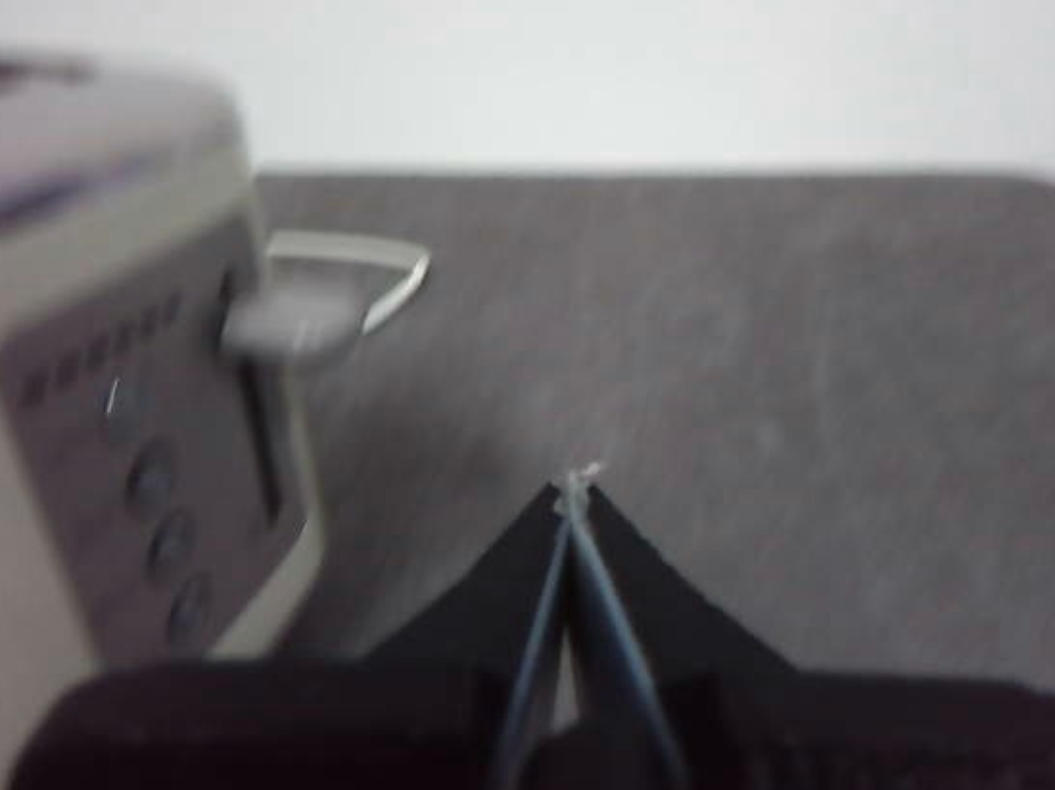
Taking min over x of the image's centre point and the grey button near (154, 470), which would be picked, the object or the centre? -> the object
With the camera turning leftward, would whatever is at the centre of the current view leave the shot later or earlier than the grey button near (154, 470)? -> earlier
Of the two upright gridlines in a rule-of-thirds overlay, which one, left or right, is closer to the toaster near (140, 526)? -> left
